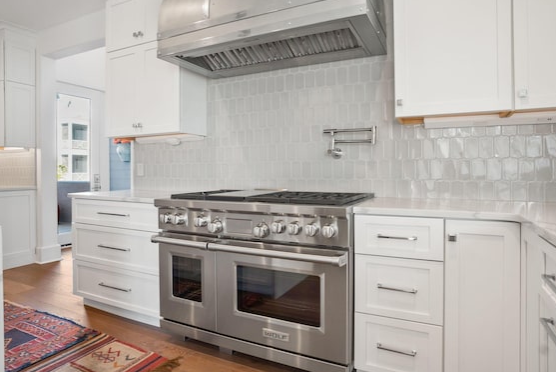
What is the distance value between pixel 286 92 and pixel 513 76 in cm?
147

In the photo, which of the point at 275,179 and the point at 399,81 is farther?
the point at 275,179

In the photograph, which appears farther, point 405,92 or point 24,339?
point 24,339

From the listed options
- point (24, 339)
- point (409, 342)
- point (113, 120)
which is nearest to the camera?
point (409, 342)

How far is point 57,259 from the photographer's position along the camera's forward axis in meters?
4.62

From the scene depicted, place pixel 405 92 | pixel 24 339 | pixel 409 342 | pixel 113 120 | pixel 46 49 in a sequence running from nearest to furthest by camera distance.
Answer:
pixel 409 342, pixel 405 92, pixel 24 339, pixel 113 120, pixel 46 49

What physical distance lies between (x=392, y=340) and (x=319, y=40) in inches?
69.7

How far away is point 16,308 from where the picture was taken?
296 cm

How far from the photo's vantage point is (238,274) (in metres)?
2.06

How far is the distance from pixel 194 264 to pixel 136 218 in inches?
24.9

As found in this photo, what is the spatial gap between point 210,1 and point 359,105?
1.18m

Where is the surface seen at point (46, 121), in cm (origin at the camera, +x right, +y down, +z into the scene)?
(-284, -79, 449)

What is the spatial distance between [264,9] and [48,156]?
3.70 meters

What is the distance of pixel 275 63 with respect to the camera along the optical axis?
2641mm

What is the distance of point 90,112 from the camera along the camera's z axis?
19.7ft

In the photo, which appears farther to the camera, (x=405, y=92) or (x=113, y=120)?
(x=113, y=120)

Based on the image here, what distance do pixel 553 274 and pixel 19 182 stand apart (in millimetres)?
5490

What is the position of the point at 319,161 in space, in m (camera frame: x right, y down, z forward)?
(0.31, -0.18, 2.63)

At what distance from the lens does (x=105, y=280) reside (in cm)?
277

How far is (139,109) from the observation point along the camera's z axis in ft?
9.98

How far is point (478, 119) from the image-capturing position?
202cm

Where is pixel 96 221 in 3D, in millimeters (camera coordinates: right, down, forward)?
(-1395, 272, 2805)

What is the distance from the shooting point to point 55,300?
315 centimetres
